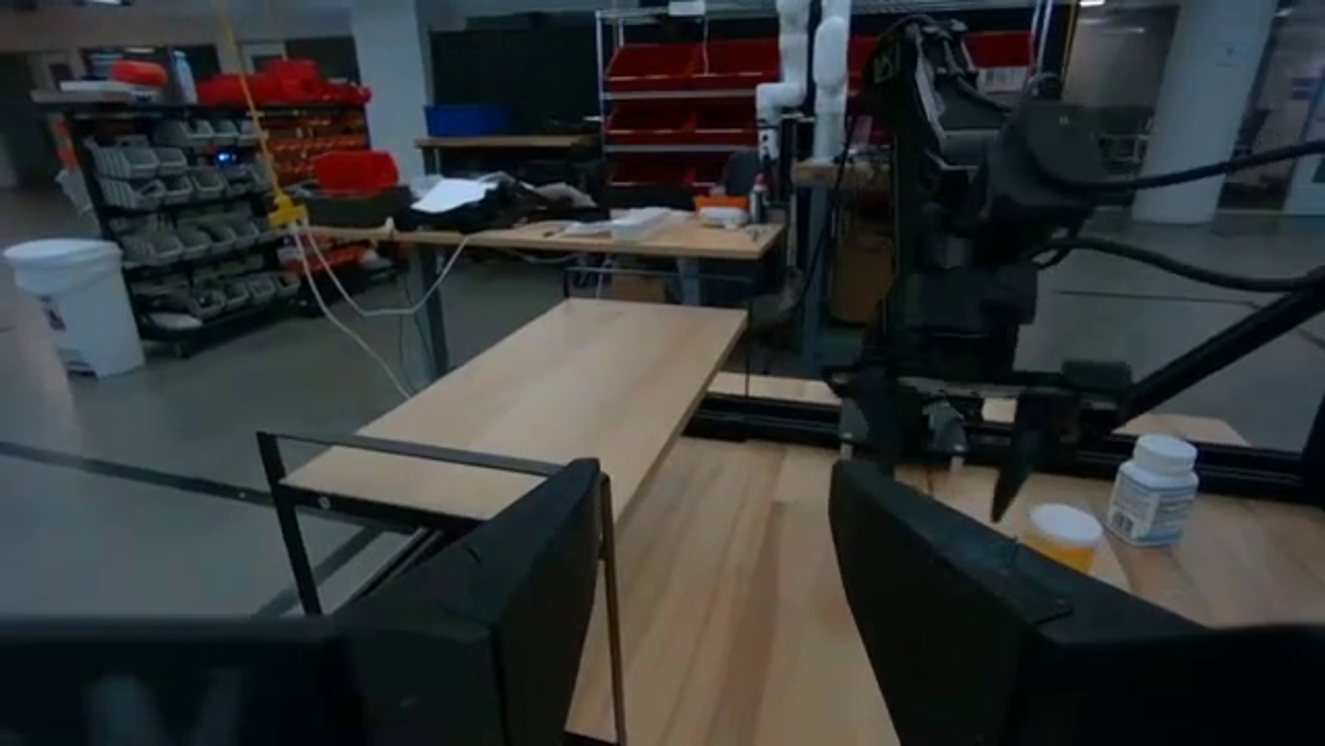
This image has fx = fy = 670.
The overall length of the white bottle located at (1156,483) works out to 8.9 cm.
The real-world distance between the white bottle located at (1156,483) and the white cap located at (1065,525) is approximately 12.8 cm.
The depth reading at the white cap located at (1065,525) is 46.3 cm.
